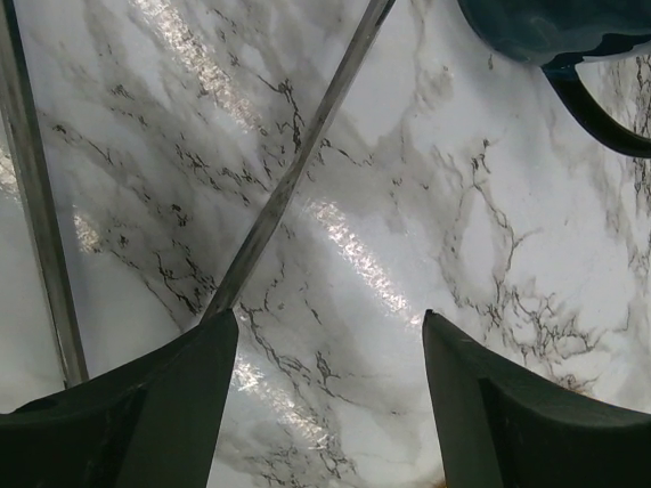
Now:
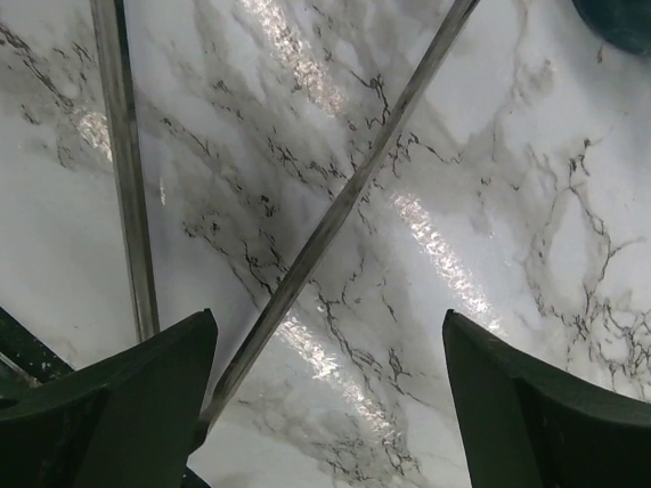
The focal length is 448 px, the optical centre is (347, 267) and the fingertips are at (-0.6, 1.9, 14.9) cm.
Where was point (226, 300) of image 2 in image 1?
[143, 316]
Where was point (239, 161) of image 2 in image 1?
[146, 169]
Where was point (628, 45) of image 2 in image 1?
[514, 53]
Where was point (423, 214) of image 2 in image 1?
[340, 216]
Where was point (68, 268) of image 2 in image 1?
out of view
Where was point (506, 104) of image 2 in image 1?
[411, 107]
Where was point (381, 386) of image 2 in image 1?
[311, 390]
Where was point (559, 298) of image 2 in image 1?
[472, 289]
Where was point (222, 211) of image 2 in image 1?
[130, 223]
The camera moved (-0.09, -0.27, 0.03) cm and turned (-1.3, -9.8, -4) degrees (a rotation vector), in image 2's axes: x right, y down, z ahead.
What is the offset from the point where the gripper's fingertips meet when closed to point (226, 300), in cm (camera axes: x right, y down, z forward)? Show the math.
Match in image 1: (143, 316)
Lens distortion: small
With the camera's turn undone = (143, 316) rotated by (1.3, 9.8, 4) degrees = (228, 292)
Shift in y = 292 - 300 = -8 px, too small to triangulate
Depth ≈ 17.6 cm
Right of the camera = (x - centre x) * depth / focal length = (226 - 347) * 17.6 / 448 = -4.8 cm
Down from the camera = (y - centre y) * depth / focal length = (300 - 267) * 17.6 / 448 = 1.3 cm
Offset = (right, down, depth) - fingertips = (-4.8, 1.3, 17.6) - (-0.6, 1.9, 14.9) = (-4.2, -0.6, 2.7) cm
Between the fingers? no
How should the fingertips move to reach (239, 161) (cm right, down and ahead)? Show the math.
Match in image 1: (146, 169)
Lens distortion: small
With the camera's turn undone = (146, 169) rotated by (1.3, 9.8, 4) degrees = (239, 154)
Shift in y = 154 - 161 = -7 px, too small to triangulate
Depth ≈ 16.1 cm
Right of the camera = (x - centre x) * depth / focal length = (239 - 347) * 16.1 / 448 = -3.9 cm
Down from the camera = (y - centre y) * depth / focal length = (161 - 267) * 16.1 / 448 = -3.8 cm
Offset = (right, down, depth) - fingertips = (-3.9, -3.8, 16.1) - (-0.6, 1.9, 14.9) = (-3.3, -5.7, 1.2) cm
Between the fingers? no
